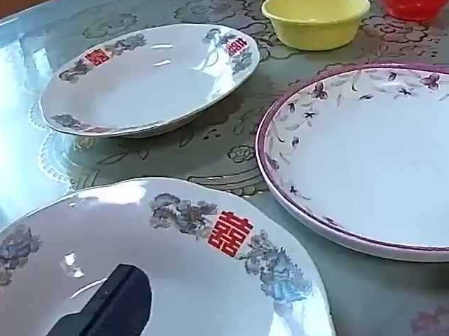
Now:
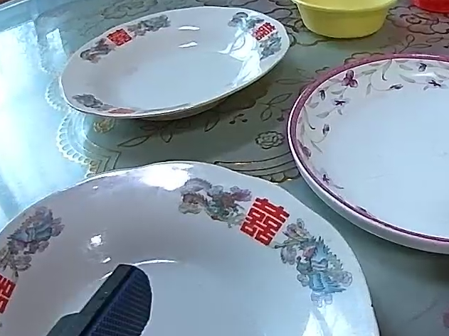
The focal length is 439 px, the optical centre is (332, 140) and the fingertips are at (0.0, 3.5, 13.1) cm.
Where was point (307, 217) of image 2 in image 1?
[271, 229]
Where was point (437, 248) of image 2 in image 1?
[403, 256]
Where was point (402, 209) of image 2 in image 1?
[369, 218]
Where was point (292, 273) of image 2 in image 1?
[256, 283]
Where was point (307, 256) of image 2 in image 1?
[269, 267]
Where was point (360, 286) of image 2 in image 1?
[319, 295]
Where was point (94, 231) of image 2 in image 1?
[68, 249]
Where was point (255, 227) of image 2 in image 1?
[221, 240]
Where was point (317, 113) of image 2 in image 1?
[287, 126]
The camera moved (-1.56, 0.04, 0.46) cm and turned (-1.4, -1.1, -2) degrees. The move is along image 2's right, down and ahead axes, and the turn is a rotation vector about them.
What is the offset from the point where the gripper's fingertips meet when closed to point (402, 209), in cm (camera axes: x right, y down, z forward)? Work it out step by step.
Match in image 1: (369, 218)
Lens distortion: small
Corrected for the turn = (369, 218) rotated by (1.4, 1.1, 2) degrees = (375, 208)
Parallax in x = 375 − 402 = -27 px
Pixels from centre = 375 − 332 = 43 px
Depth = (focal length × move right − pixels from centre × move ahead) / parallax = (439 × (-1.56) − 43 × 0.46) / (-27) = (-684.84 − 19.78) / (-27) = -704.62 / (-27) = 26.1 cm
Right of the camera = (x − centre x) × depth / focal length = (402 − 332) × 26.1 / 439 = 4.2 cm
Down from the camera = (y − centre y) × depth / focal length = (209 − 140) × 26.1 / 439 = 4.1 cm
From the fingertips = (right, down, depth) − fingertips = (4.2, 4.1, 26.1) − (0.0, 3.5, 13.1) = (4.2, 0.6, 13.0) cm
Would closing now pinch that exact spot? no
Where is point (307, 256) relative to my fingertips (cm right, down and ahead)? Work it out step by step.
Match in image 1: (269, 267)
Lens distortion: small
Corrected for the turn = (269, 267) rotated by (1.4, 1.1, 2) degrees = (274, 253)
Parallax in x = 274 − 307 = -33 px
Pixels from centre = 274 − 332 = -58 px
Depth = (focal length × move right − pixels from centre × move ahead) / parallax = (439 × (-1.56) − (-58) × 0.46) / (-33) = (-684.84 − (-26.68)) / (-33) = -658.16 / (-33) = 19.9 cm
Right of the camera ≈ -1.2 cm
Down from the camera ≈ 5.4 cm
From the fingertips = (right, down, depth) − fingertips = (-1.2, 5.4, 19.9) − (0.0, 3.5, 13.1) = (-1.2, 1.9, 6.8) cm
Would closing now pinch that exact spot? no
